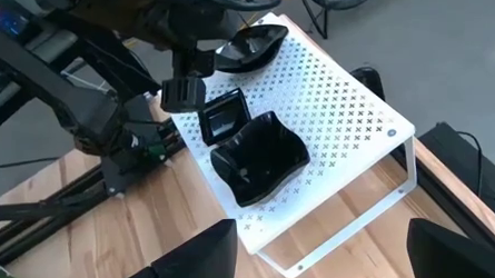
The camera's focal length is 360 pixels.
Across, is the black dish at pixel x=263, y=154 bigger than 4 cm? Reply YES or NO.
YES
